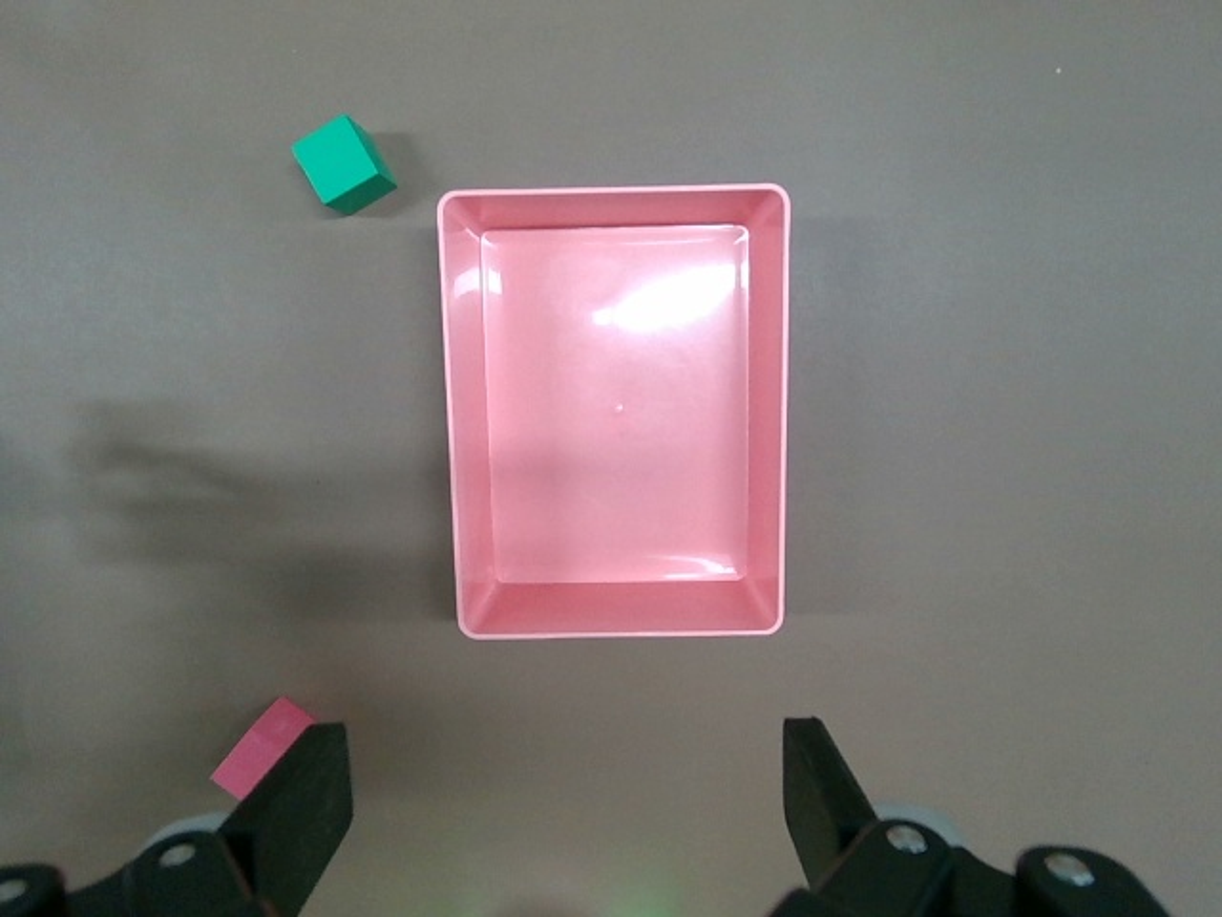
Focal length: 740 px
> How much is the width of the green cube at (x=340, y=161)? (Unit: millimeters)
about 54 millimeters
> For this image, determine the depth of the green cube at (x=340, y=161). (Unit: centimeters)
about 54.4 centimeters
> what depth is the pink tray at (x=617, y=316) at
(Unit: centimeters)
about 60.6 centimeters
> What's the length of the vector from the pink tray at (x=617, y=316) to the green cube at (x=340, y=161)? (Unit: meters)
about 0.238 meters
